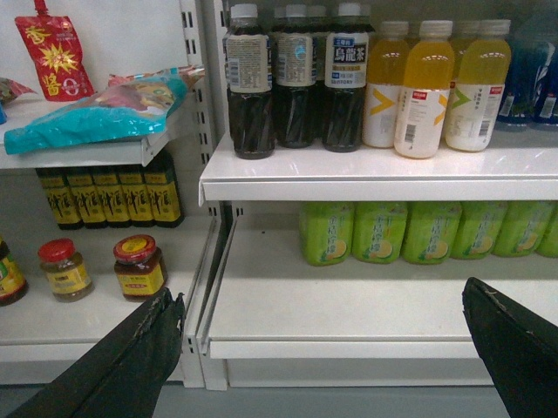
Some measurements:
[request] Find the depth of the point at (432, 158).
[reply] 54.1 cm
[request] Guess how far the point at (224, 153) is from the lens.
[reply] 57.4 cm
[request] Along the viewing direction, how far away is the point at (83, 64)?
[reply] 71.8 cm
